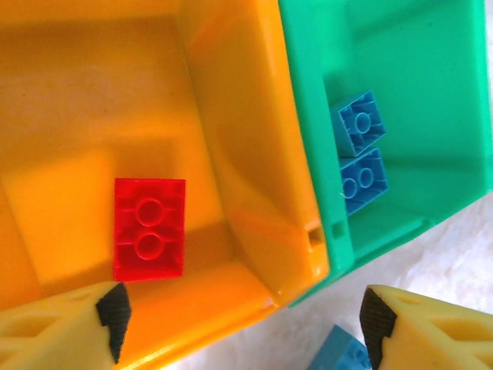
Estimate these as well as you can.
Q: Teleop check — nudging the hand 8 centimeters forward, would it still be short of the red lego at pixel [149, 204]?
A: no
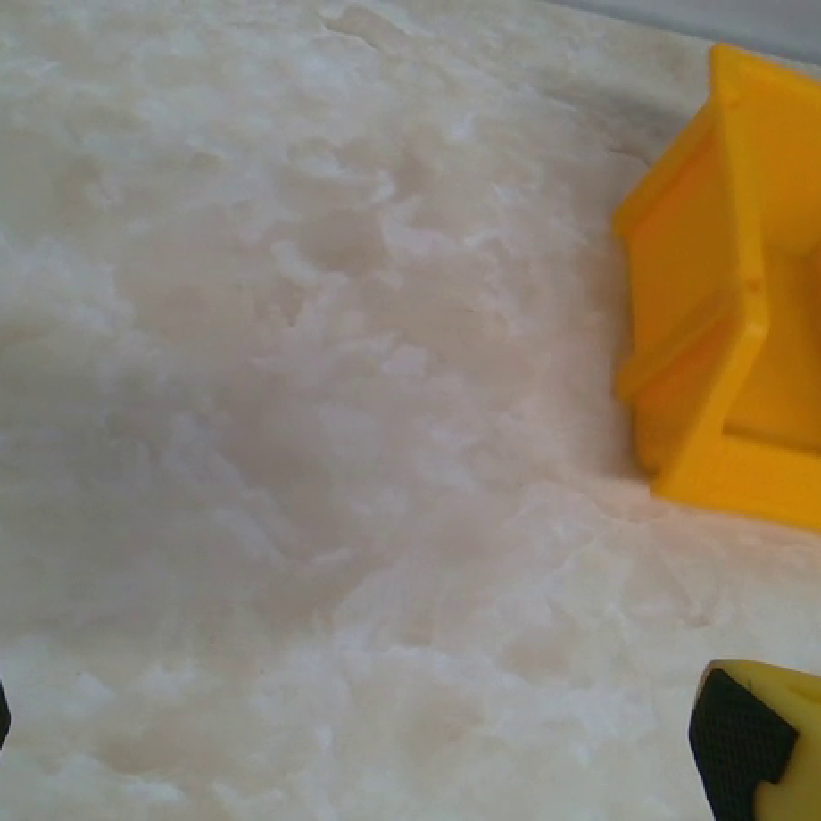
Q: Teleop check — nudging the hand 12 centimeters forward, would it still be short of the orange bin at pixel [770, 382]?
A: yes
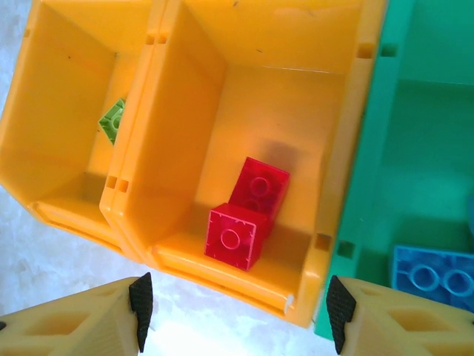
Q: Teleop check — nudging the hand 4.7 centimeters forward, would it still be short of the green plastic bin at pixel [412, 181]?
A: yes
